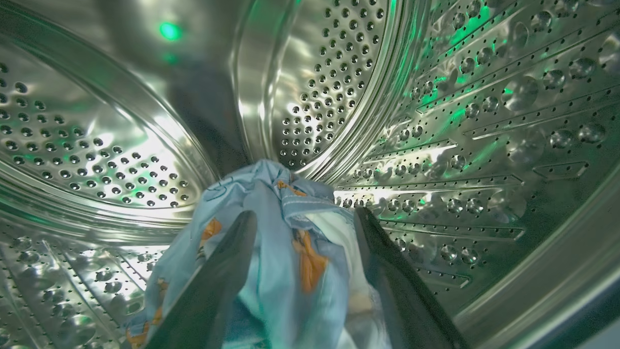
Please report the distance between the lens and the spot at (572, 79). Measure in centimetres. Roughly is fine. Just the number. 16
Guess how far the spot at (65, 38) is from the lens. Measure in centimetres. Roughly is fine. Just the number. 20
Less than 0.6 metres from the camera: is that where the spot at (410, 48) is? Yes.
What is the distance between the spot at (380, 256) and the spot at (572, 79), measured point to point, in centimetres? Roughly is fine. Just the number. 21
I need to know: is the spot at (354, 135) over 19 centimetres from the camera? Yes.
